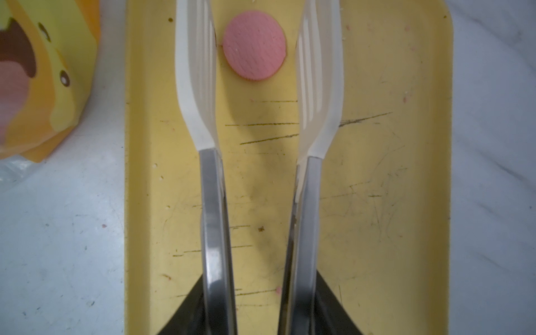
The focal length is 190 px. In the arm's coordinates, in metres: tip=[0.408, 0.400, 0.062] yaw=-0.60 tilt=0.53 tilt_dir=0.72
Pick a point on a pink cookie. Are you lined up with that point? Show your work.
Pink cookie: pixel (254, 37)
Spot straight below the gripper: (253, 247)
Error right in the image ≈ -0.002 m
Error up in the image ≈ 0.134 m
Image right, in the arm's axes = (cos(yaw), sin(yaw)) = (cos(-0.60), sin(-0.60)) = (0.825, -0.565)
Image up, in the arm's axes = (-sin(yaw), cos(yaw)) = (0.565, 0.825)
Move = error right · image right + error up · image up = -0.002 · (0.825, -0.565) + 0.134 · (0.565, 0.825) = (0.074, 0.112) m
Target = tip + move = (0.408, 0.400) + (0.074, 0.112) = (0.482, 0.512) m
Distance to move = √(0.074² + 0.112²) = 0.134 m
Lined up (within 0.02 m)? 0.134 ≥ 0.02, so no
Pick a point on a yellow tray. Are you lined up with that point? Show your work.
Yellow tray: pixel (386, 173)
Spot straight below the gripper: (253, 247)
Error right in the image ≈ 0.099 m
Error up in the image ≈ 0.050 m
Image right, in the arm's axes = (cos(yaw), sin(yaw)) = (cos(-0.60), sin(-0.60)) = (0.825, -0.565)
Image up, in the arm's axes = (-sin(yaw), cos(yaw)) = (0.565, 0.825)
Move = error right · image right + error up · image up = 0.099 · (0.825, -0.565) + 0.050 · (0.565, 0.825) = (0.110, -0.015) m
Target = tip + move = (0.408, 0.400) + (0.110, -0.015) = (0.518, 0.385) m
Distance to move = √(0.110² + (-0.015)²) = 0.111 m
Lined up (within 0.02 m)? 0.111 ≥ 0.02, so no
